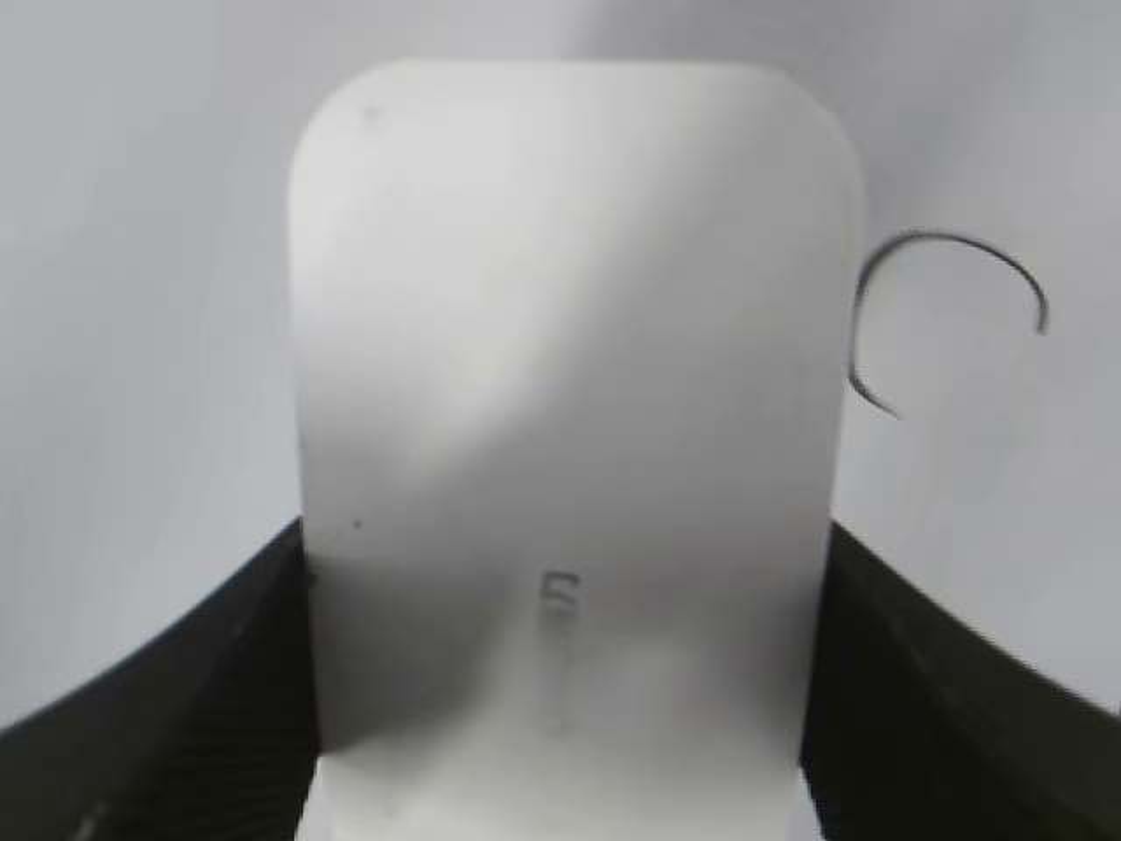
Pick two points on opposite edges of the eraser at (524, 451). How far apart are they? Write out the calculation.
Physical span ≈ 6.0 cm
Endpoints: (300, 451), (836, 451)
Span in pixels = 836 - 300 = 536 px
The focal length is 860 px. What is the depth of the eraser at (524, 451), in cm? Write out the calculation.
Depth = focal length × physical span / span in pixels = 860 × 6.0 / 536 = 9.6 cm
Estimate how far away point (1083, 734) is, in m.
0.068
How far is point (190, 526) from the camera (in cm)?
27.0
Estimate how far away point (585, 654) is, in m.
0.101
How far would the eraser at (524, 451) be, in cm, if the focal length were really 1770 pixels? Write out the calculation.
Depth = focal length × physical span / span in pixels = 1770 × 6.0 / 536 = 19.8 cm
